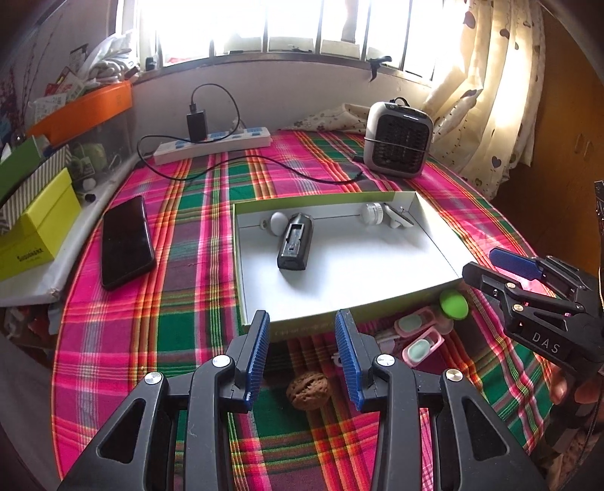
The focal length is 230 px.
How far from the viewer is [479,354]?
0.163m

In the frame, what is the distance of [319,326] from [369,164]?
32.1 cm

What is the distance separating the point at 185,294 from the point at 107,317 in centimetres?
9.5

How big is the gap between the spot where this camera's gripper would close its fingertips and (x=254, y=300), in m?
0.077

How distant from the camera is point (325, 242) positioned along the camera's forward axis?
0.250m

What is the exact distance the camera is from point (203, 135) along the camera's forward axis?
40.3 cm

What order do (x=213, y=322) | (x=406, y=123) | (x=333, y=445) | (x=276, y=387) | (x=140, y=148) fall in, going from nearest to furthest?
(x=333, y=445), (x=276, y=387), (x=213, y=322), (x=406, y=123), (x=140, y=148)

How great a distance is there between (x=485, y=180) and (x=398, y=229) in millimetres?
844

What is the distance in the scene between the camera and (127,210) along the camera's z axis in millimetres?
261

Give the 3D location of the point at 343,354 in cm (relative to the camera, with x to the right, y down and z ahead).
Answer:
(1.9, 4.3, 9.6)

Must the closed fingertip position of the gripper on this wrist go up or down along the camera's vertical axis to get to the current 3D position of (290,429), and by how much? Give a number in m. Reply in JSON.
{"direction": "down", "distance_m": 0.084}

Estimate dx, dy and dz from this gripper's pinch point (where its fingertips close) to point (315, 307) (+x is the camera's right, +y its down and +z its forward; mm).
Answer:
(12, 8, 65)

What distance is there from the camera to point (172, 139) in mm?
497

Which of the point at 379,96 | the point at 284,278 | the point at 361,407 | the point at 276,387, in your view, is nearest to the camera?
the point at 361,407

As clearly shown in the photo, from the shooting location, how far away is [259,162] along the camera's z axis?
0.384 meters

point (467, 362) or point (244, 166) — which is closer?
point (467, 362)

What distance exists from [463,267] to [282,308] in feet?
0.504

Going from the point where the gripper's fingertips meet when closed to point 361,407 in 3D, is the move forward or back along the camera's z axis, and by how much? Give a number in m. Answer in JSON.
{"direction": "back", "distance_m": 0.066}

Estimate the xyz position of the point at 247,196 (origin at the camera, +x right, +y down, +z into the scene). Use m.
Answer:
(-0.075, -0.083, 0.305)

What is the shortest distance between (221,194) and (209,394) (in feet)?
0.957

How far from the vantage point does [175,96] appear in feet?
1.379

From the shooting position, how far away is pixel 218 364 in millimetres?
75

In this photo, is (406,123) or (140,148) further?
(140,148)

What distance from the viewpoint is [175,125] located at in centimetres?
47.4

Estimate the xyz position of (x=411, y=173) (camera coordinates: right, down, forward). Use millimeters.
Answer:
(197, -151, 366)

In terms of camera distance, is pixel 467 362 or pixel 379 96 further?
pixel 379 96

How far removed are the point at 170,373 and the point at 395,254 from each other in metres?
0.249
